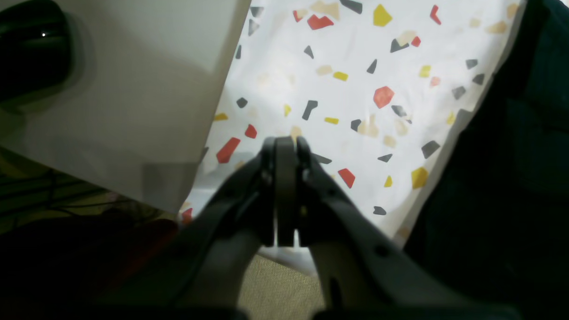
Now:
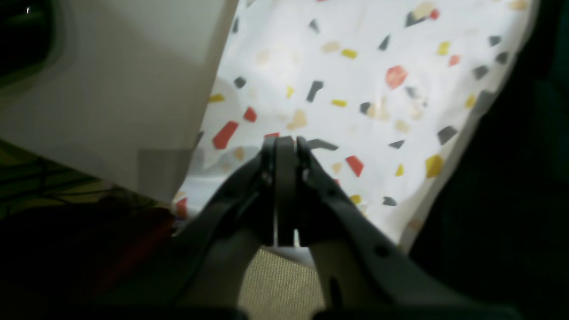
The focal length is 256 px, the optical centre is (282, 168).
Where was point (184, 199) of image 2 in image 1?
[190, 209]
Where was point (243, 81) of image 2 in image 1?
[244, 102]
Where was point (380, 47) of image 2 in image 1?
[369, 70]
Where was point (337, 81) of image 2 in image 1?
[330, 101]
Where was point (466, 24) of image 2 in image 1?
[444, 50]
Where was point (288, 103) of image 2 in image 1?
[285, 121]
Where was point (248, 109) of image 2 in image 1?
[249, 126]
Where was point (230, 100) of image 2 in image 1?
[233, 118]
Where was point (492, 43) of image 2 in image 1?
[470, 65]
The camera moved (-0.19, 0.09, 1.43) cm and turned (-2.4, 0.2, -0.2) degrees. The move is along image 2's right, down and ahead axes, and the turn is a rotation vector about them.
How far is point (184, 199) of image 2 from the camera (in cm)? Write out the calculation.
Match in image 1: (190, 209)
Lens distortion: small
With the camera's turn undone = (190, 209) rotated by (2.4, -0.2, 0.2) degrees = (189, 198)
Parallax in x = 189 - 184 = 5 px, too small to triangulate
Estimated depth ≈ 16.5 cm
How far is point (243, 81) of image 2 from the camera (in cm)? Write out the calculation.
Match in image 1: (244, 102)
Lens distortion: small
With the camera's turn undone = (244, 102) rotated by (2.4, -0.2, 0.2) degrees = (243, 90)
Parallax in y = 90 - 81 = 9 px, too small to triangulate
Estimated depth ≈ 16.0 cm
